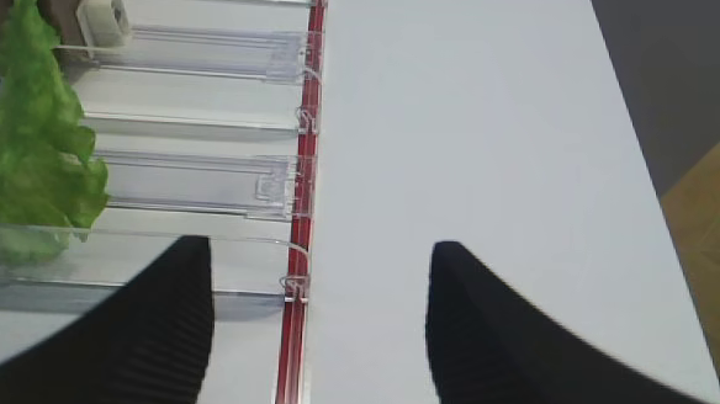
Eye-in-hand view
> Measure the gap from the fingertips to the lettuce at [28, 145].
Distance is 7.8 in.
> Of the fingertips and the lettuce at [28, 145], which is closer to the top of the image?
The lettuce at [28, 145] is nearer the top of the image than the fingertips.
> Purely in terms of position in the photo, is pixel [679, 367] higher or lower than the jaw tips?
In the photo, pixel [679, 367] appears lower than the jaw tips.
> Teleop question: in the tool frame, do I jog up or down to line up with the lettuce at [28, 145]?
It's down in the gripper's frame.
